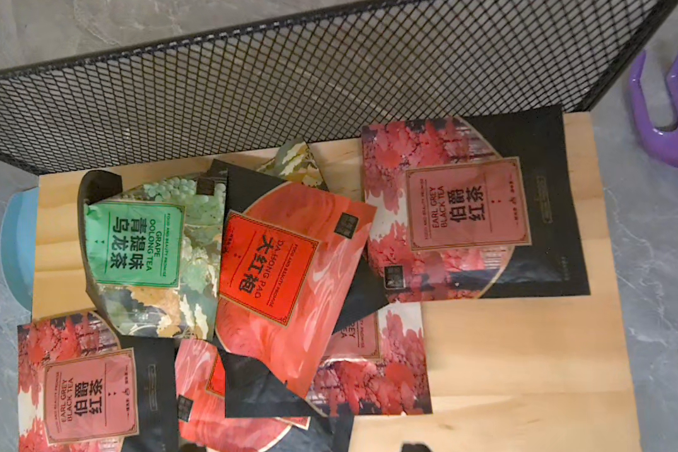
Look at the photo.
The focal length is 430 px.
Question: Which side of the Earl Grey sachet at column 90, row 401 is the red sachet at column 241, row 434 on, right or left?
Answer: Right.

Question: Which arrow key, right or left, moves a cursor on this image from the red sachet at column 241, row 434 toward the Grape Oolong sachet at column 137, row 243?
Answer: Left.

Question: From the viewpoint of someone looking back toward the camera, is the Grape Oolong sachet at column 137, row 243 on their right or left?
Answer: Right.

